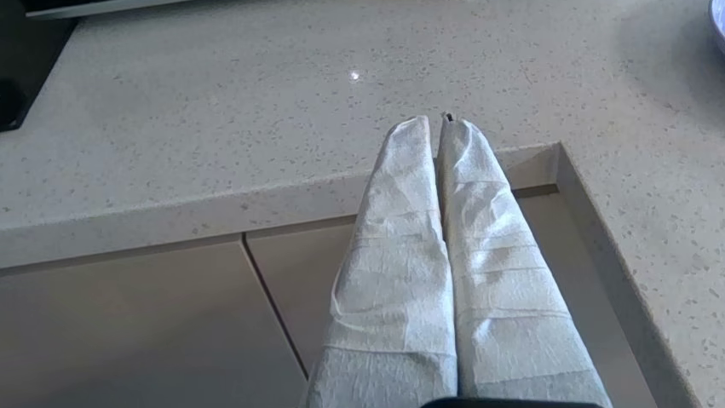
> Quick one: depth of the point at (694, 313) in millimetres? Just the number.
257
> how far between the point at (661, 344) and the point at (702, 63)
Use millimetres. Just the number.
224
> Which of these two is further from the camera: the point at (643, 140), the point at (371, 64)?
point at (371, 64)
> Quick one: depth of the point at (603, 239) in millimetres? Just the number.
297
